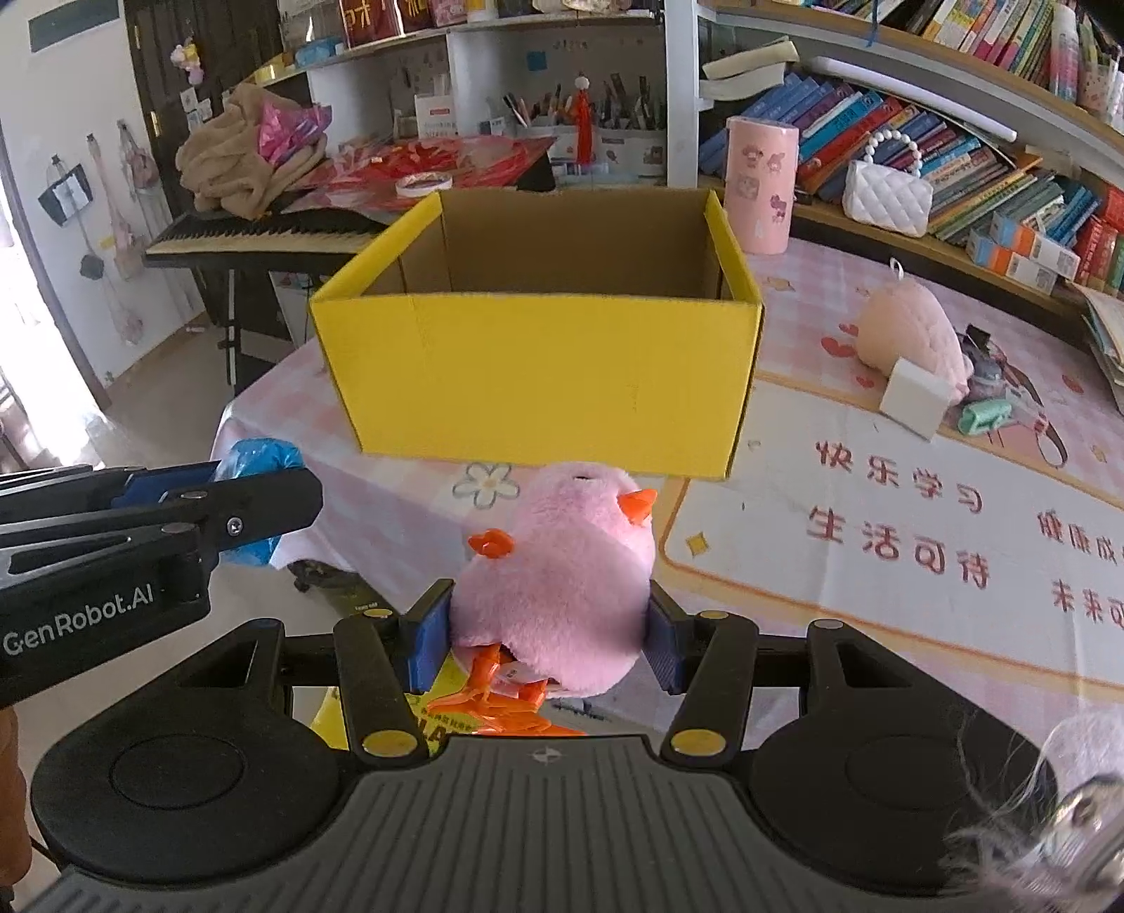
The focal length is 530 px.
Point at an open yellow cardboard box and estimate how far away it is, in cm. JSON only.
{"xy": [541, 366], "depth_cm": 27.4}
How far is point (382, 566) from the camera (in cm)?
39.9
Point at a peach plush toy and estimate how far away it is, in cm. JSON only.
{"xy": [907, 338], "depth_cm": 32.6}
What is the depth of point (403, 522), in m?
0.337
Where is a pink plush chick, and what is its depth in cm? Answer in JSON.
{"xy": [563, 583], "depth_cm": 11.6}
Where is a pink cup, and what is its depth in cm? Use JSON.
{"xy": [763, 187], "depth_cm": 50.5}
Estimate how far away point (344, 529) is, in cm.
39.8
